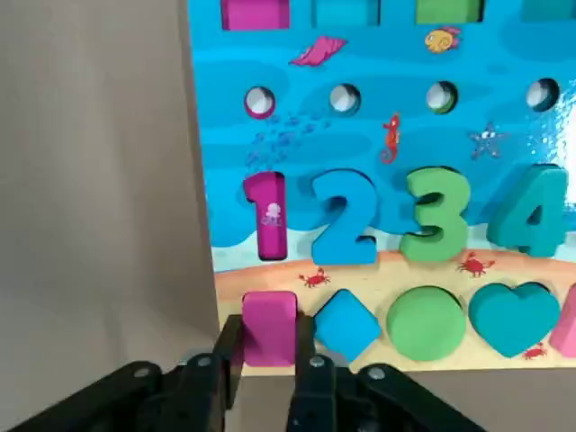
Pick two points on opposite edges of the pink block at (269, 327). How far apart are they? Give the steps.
True span ≈ 3.2 cm
Opposite edges: (269, 291), (269, 366)
Span in pixels = 366 − 291 = 75 px
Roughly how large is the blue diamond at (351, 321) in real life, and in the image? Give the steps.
True span ≈ 2.7 cm
Opposite edges: (325, 346), (366, 307)
Span in pixels = √((366 − 325)² + (346 − 307)²) = 57 px
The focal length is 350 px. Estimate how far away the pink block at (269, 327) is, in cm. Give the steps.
Depth = focal length × true span ÷ span in pixels = 350 × 3.2 ÷ 75 = 14.9 cm
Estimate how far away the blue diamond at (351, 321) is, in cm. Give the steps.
Depth = focal length × true span ÷ span in pixels = 350 × 2.7 ÷ 57 = 16.6 cm
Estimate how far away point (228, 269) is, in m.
0.160
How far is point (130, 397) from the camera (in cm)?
9.6
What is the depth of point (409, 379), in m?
0.099
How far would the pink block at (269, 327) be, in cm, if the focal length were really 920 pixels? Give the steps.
Depth = focal length × true span ÷ span in pixels = 920 × 3.2 ÷ 75 = 39.3 cm
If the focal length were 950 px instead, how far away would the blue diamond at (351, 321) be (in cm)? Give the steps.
Depth = focal length × true span ÷ span in pixels = 950 × 2.7 ÷ 57 = 45.0 cm
